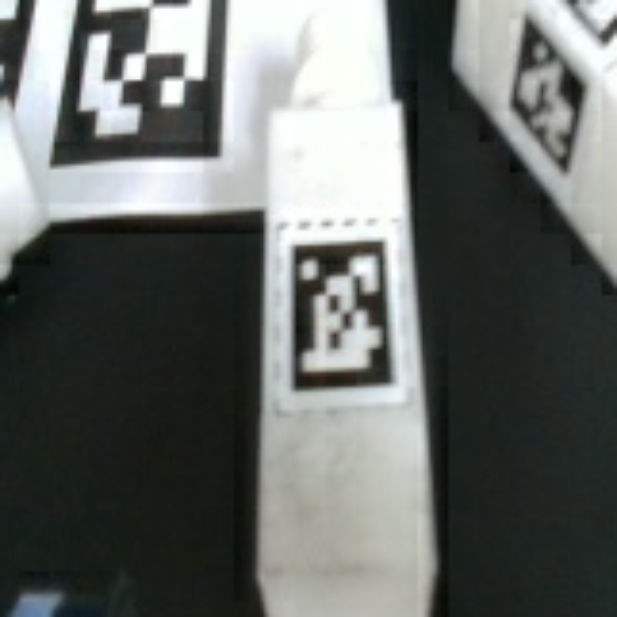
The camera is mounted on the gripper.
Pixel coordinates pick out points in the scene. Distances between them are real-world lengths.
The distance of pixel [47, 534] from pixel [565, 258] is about 0.131 m.
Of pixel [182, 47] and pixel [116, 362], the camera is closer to pixel [116, 362].
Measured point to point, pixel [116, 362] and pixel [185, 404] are 0.019 m apart.
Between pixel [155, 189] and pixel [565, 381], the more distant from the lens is pixel [155, 189].
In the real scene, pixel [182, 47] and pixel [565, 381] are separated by 0.124 m, point to point.
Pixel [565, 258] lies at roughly 0.155 m from the camera.
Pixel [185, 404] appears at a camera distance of 0.150 m.
